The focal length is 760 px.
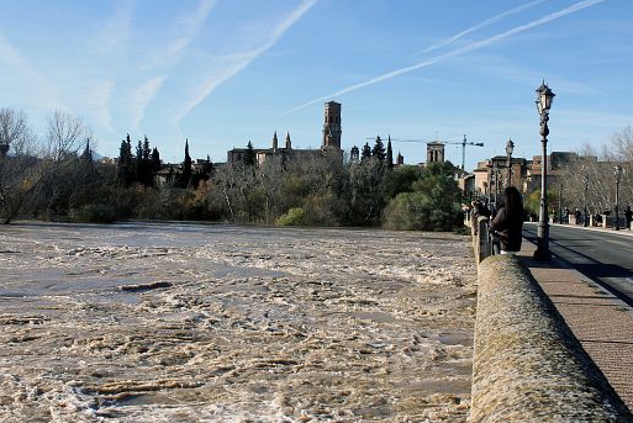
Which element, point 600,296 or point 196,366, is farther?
point 600,296

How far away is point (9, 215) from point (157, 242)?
2672cm

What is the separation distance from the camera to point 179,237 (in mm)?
44600

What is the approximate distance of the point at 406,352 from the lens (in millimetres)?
11138

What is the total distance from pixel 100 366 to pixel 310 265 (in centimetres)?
1654

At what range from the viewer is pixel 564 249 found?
99.7ft

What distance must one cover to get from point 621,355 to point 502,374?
5.15m

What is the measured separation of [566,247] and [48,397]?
27.4 meters

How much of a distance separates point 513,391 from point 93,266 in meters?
22.6

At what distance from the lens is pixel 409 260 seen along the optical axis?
29.8 meters

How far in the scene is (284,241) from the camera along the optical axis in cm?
4310

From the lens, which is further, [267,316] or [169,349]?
[267,316]

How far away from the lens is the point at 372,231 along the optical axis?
61.3 metres

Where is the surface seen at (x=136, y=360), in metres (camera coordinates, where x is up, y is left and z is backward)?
(-2.05, 2.47, -10.50)

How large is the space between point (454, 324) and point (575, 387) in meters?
10.3

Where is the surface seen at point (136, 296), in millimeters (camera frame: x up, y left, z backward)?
(-1929, 4086, -17303)

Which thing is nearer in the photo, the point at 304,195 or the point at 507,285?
the point at 507,285

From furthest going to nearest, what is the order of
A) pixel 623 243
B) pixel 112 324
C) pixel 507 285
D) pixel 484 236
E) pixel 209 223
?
pixel 209 223 → pixel 623 243 → pixel 484 236 → pixel 112 324 → pixel 507 285

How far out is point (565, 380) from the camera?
136 inches

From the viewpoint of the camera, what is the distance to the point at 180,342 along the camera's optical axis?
11803 millimetres

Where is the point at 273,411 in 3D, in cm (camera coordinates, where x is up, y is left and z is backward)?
(-210, 45, -806)

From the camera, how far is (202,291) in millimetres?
18372

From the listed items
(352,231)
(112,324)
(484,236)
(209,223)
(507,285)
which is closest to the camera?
(507,285)
